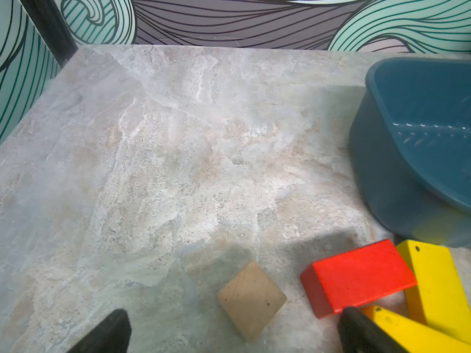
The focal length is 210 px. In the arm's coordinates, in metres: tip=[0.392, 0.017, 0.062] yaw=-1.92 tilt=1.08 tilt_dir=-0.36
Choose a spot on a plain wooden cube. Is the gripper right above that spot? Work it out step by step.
Plain wooden cube: at (252, 298)
Spot straight below the gripper: (234, 318)
Gap right in the picture ~ 0.008 m
Gap up in the picture ~ 0.009 m
Picture right, in the arm's axes = (cos(yaw), sin(yaw)) = (cos(-1.92), sin(-1.92)) = (-0.342, -0.940)
Picture up, in the arm's axes = (-sin(yaw), cos(yaw)) = (0.940, -0.342)
Move = gap right * picture right + gap up * picture up = 0.008 * (-0.342, -0.940) + 0.009 * (0.940, -0.342) = (0.006, -0.011) m
Goal = tip + move = (0.392, 0.017) + (0.006, -0.011) = (0.398, 0.006) m
Length of the move = sqrt(0.006**2 + (-0.011)**2) = 0.013 m
Lined up (within 0.02 m)? 0.013 < 0.02, so yes
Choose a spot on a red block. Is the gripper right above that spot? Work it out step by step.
Red block: at (353, 278)
Spot straight below the gripper: (234, 318)
Gap right in the picture ~ 0.068 m
Gap up in the picture ~ 0.020 m
Picture right, in the arm's axes = (cos(yaw), sin(yaw)) = (cos(-1.92), sin(-1.92)) = (-0.342, -0.940)
Picture up, in the arm's axes = (-sin(yaw), cos(yaw)) = (0.940, -0.342)
Move = gap right * picture right + gap up * picture up = 0.068 * (-0.342, -0.940) + 0.020 * (0.940, -0.342) = (-0.004, -0.071) m
Goal = tip + move = (0.392, 0.017) + (-0.004, -0.071) = (0.388, -0.054) m
Length of the move = sqrt((-0.004)**2 + (-0.071)**2) = 0.071 m
Lined up (within 0.02 m)? 0.071 >= 0.02, so no
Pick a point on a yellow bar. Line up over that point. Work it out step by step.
Yellow bar: at (438, 304)
Spot straight below the gripper: (234, 318)
Gap right in the picture ~ 0.126 m
Gap up in the picture ~ 0.009 m
Picture right, in the arm's axes = (cos(yaw), sin(yaw)) = (cos(-1.92), sin(-1.92)) = (-0.342, -0.940)
Picture up, in the arm's axes = (-sin(yaw), cos(yaw)) = (0.940, -0.342)
Move = gap right * picture right + gap up * picture up = 0.126 * (-0.342, -0.940) + 0.009 * (0.940, -0.342) = (-0.035, -0.122) m
Goal = tip + move = (0.392, 0.017) + (-0.035, -0.122) = (0.357, -0.105) m
Length of the move = sqrt((-0.035)**2 + (-0.122)**2) = 0.127 m
Lined up before moving (within 0.02 m)? 0.127 >= 0.02, so no
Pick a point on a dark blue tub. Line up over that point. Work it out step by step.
Dark blue tub: at (446, 131)
Spot straight below the gripper: (234, 318)
Gap right in the picture ~ 0.229 m
Gap up in the picture ~ 0.168 m
Picture right, in the arm's axes = (cos(yaw), sin(yaw)) = (cos(-1.92), sin(-1.92)) = (-0.342, -0.940)
Picture up, in the arm's axes = (-sin(yaw), cos(yaw)) = (0.940, -0.342)
Move = gap right * picture right + gap up * picture up = 0.229 * (-0.342, -0.940) + 0.168 * (0.940, -0.342) = (0.080, -0.273) m
Goal = tip + move = (0.392, 0.017) + (0.080, -0.273) = (0.472, -0.256) m
Length of the move = sqrt(0.080**2 + (-0.273)**2) = 0.284 m
Lined up before moving (within 0.02 m)? 0.284 >= 0.02, so no
